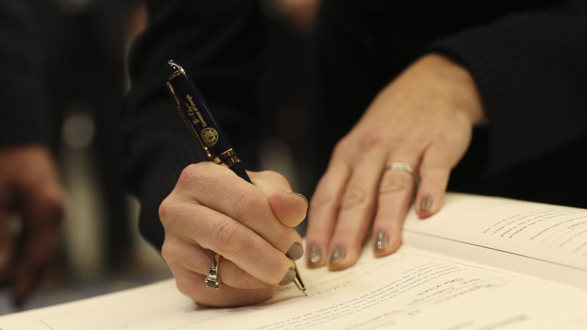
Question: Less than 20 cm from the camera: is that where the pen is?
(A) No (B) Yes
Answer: A

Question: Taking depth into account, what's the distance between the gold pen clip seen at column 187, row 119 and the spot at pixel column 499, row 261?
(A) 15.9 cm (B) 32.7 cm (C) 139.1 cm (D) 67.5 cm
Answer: A

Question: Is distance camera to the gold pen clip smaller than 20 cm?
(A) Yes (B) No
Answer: B

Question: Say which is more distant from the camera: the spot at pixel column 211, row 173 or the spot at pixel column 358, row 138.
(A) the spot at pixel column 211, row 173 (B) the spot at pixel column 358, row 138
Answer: B

